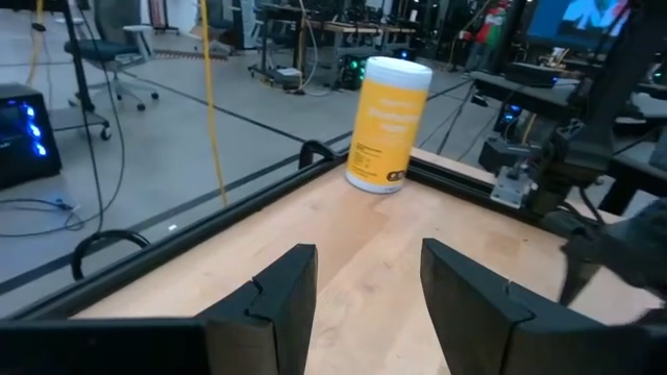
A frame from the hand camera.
quick q: the spot at (291,32) under 10 meters from the cam? Answer yes or no.
=> yes
How much distance separates the camera from the spot at (517,96)? Answer in meters.
=> 1.02 meters
From this vantage point, how far off is the spot at (167,233)? Answer in meters.
=> 1.71 meters
distance the spot at (517,96) and the spot at (583,173)
Answer in meters.
=> 0.59 meters
